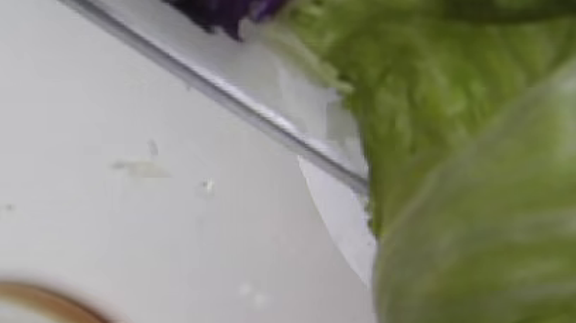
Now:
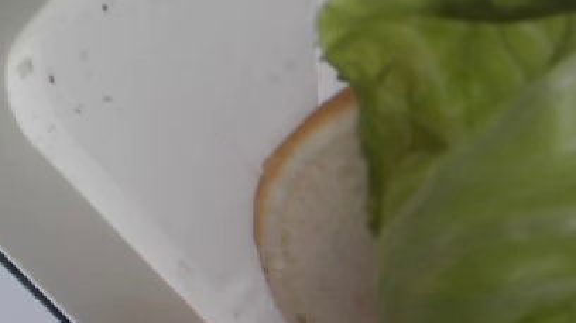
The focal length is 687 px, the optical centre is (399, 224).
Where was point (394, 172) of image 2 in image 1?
moved
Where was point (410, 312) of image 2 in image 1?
moved
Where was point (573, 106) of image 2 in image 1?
moved
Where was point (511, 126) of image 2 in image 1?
moved
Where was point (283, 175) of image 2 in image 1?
out of view
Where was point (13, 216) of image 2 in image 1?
out of view
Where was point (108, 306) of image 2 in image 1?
out of view
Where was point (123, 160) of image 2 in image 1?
out of view
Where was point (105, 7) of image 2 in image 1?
out of view
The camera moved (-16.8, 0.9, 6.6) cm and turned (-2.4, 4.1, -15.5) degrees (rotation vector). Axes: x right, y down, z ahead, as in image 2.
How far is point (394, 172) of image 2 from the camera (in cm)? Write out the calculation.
Match in image 1: it moved, so can't triangulate
Estimated depth: about 11.7 cm
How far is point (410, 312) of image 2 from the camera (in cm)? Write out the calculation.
Match in image 1: it moved, so can't triangulate
Estimated depth: about 10.8 cm
